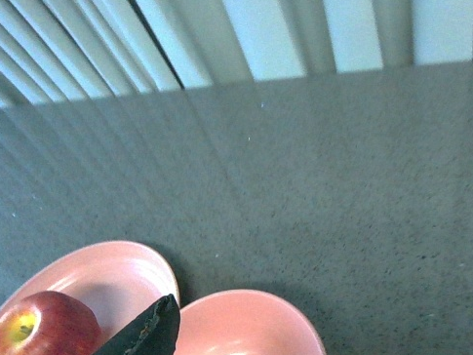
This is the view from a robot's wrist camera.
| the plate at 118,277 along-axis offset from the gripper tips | 0.226 metres. |
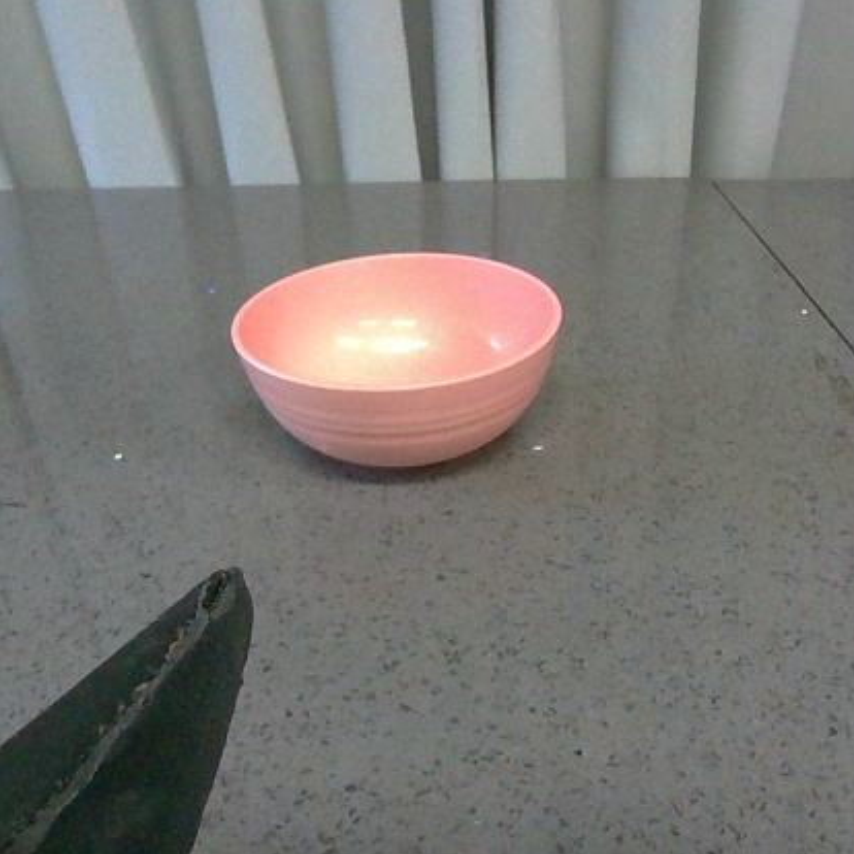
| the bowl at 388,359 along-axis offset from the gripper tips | 0.280 metres. |
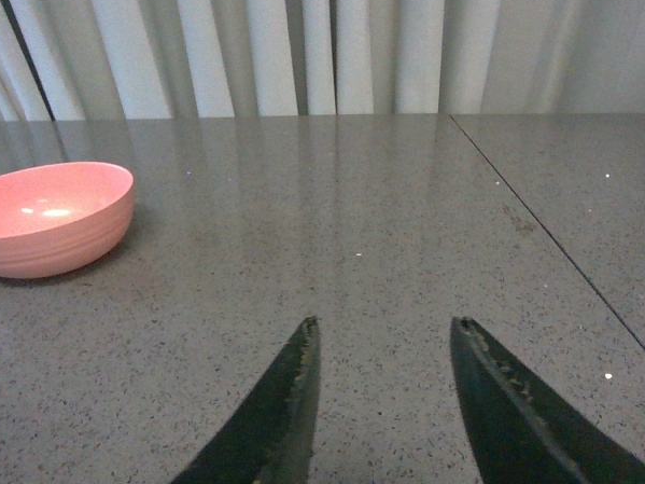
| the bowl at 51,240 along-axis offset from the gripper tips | 0.165 metres. |
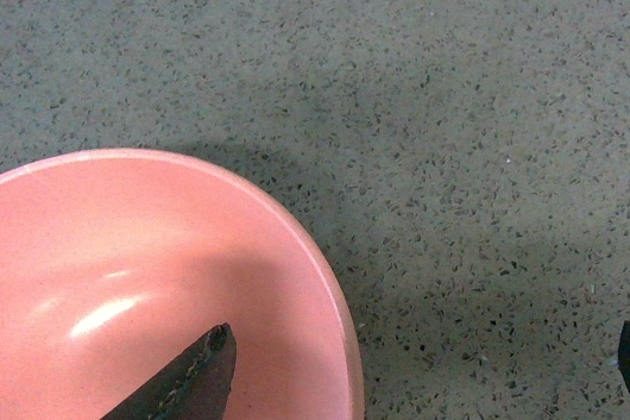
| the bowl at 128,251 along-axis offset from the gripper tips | 0.060 metres. |
